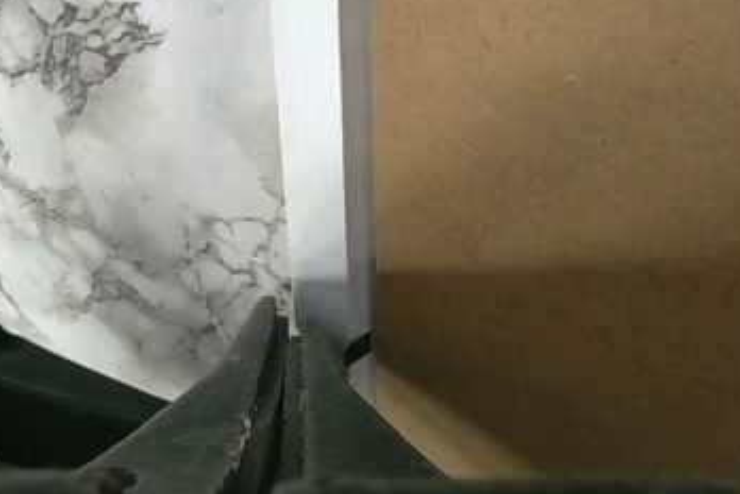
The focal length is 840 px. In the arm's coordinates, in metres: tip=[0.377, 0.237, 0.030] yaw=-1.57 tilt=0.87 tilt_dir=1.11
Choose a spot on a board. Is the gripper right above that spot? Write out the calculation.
Board: at (666, 33)
Spot straight below the gripper: (339, 316)
Gap right in the picture ≈ 0.053 m
Gap up in the picture ≈ 0.065 m
Picture right, in the arm's axes = (cos(yaw), sin(yaw)) = (cos(-1.57), sin(-1.57)) = (0.001, -1.000)
Picture up, in the arm's axes = (-sin(yaw), cos(yaw)) = (1.000, 0.001)
Move = gap right × picture right + gap up × picture up = 0.053 × (0.001, -1.000) + 0.065 × (1.000, 0.001) = (0.065, -0.053) m
Target = tip + move = (0.377, 0.237) + (0.065, -0.053) = (0.442, 0.184) m
Distance to move = √(0.065² + (-0.053)²) = 0.084 m
Lined up (within 0.02 m)? 0.084 ≥ 0.02, so no
